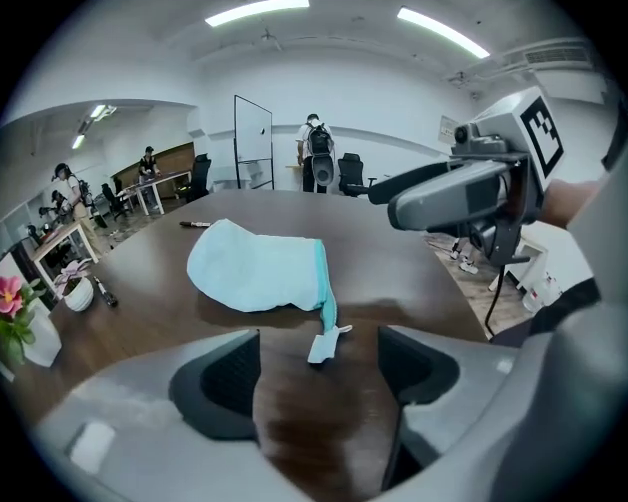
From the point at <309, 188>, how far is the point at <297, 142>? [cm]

~98.4 cm

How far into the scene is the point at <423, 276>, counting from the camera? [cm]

~21.4 cm

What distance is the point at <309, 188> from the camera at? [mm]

~2420 mm

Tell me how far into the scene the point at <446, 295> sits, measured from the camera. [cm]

~17.9 cm

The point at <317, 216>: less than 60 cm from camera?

Yes

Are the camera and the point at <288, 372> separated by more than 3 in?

Yes

